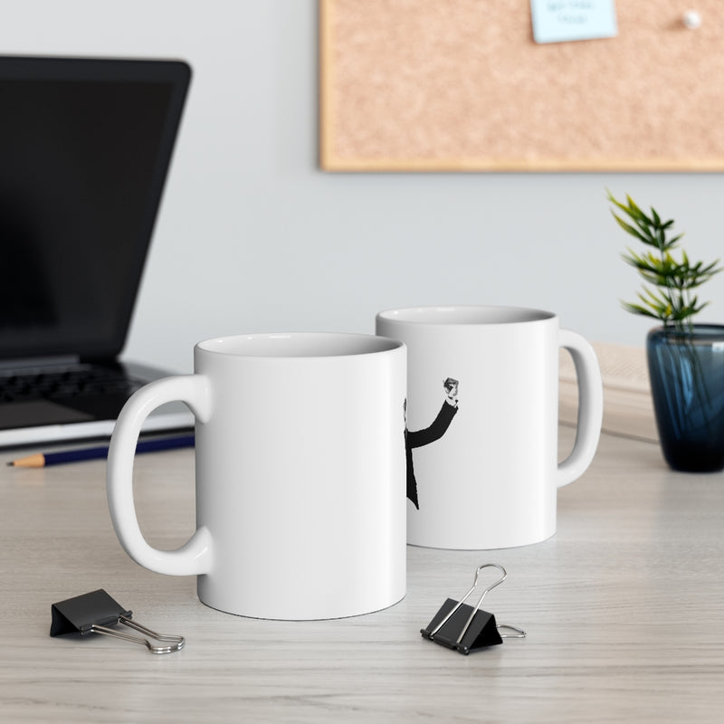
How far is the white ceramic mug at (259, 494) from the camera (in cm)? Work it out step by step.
Opposite edges: (107, 475), (405, 475)
Real span across the line of sight ~ 12.8 cm
Span in the image = 405 - 107 = 298 px
Focal length ~ 2440 px
Depth = focal length * real span / span in the image = 2440 * 12.8 / 298 = 104.8 cm
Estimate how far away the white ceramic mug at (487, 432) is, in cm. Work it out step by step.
Opposite edges: (489, 305), (489, 550)
Real span across the line of sight ~ 11.3 cm
Span in the image = 550 - 305 = 245 px
Depth = focal length * real span / span in the image = 2440 * 11.3 / 245 = 112.5 cm
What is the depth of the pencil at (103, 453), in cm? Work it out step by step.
Opposite edges: (6, 465), (194, 439)
Real span across the line of sight ~ 10.1 cm
Span in the image = sqrt((194 - 6)**2 + (465 - 439)**2) = 190 px
Depth = focal length * real span / span in the image = 2440 * 10.1 / 190 = 129.7 cm
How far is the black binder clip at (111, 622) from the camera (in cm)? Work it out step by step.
Opposite edges: (51, 617), (184, 639)
Real span across the line of sight ~ 5.8 cm
Span in the image = sqrt((184 - 51)**2 + (639 - 617)**2) = 135 px
Depth = focal length * real span / span in the image = 2440 * 5.8 / 135 = 104.8 cm
